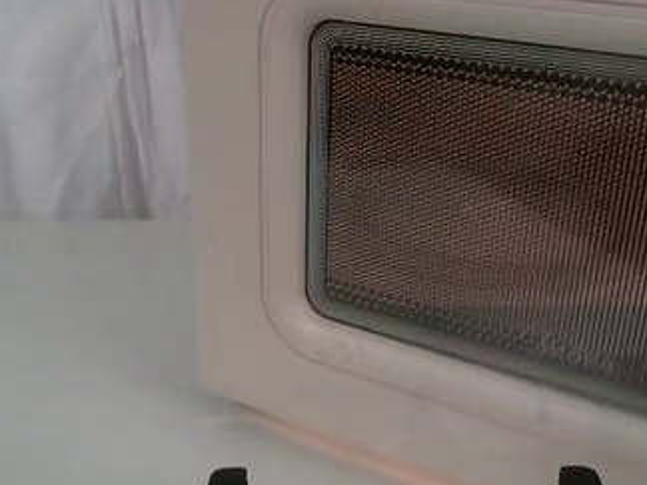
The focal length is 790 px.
Input: How far away does the door seen at (612,244) sit from the point where this was shot? Answer in inches.
Output: 11.3 in.
